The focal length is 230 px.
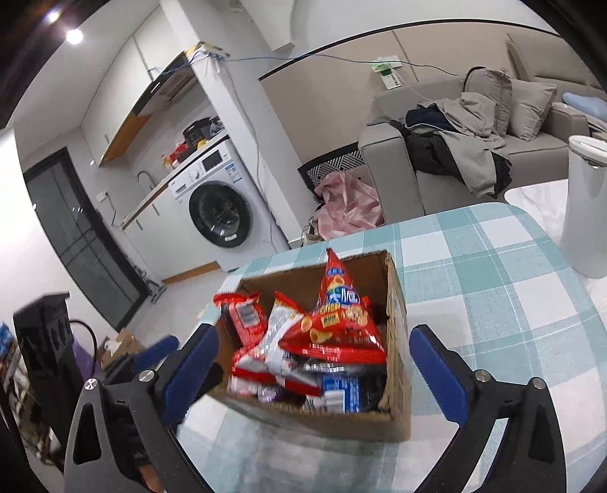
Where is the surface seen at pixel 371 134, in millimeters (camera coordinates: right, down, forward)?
(287, -648, 1027)

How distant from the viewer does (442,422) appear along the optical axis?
0.489ft

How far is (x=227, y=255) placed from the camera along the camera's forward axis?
1.683m

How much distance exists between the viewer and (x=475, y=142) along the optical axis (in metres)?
0.725

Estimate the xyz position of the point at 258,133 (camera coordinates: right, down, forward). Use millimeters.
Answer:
(-334, -766, 1210)

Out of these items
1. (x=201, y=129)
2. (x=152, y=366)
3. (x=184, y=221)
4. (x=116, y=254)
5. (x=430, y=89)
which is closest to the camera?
(x=152, y=366)

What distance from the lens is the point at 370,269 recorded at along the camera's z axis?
0.741ft

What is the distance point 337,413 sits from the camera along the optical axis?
114mm

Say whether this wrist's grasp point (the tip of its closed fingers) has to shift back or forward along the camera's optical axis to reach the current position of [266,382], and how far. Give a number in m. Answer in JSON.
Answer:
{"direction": "forward", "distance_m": 0.066}

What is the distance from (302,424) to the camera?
15.2 cm

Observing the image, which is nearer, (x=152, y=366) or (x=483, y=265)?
(x=152, y=366)

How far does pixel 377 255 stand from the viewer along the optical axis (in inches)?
8.47

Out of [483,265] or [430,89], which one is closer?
[483,265]

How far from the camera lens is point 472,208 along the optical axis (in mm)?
367

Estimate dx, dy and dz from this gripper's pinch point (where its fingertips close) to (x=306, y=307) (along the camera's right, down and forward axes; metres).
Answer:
(-0.011, 0.020, 0.159)

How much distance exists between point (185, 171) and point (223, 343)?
1490mm

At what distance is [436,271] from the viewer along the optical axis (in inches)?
11.84

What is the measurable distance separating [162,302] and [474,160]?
2.756m

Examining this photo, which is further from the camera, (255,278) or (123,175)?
(123,175)

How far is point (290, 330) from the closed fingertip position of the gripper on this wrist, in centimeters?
5.0

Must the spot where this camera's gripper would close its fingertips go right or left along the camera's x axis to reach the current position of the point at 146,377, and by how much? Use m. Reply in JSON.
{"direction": "left", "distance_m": 0.061}

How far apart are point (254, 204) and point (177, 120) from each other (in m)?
1.378

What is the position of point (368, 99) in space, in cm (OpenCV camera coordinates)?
(37.6, -113.6, 131.1)

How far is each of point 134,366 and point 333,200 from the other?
159.0cm

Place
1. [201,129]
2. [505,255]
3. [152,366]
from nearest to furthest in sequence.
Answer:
[152,366] < [505,255] < [201,129]

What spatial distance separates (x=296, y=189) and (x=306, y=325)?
4.866 ft

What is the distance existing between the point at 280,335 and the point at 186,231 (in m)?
1.935
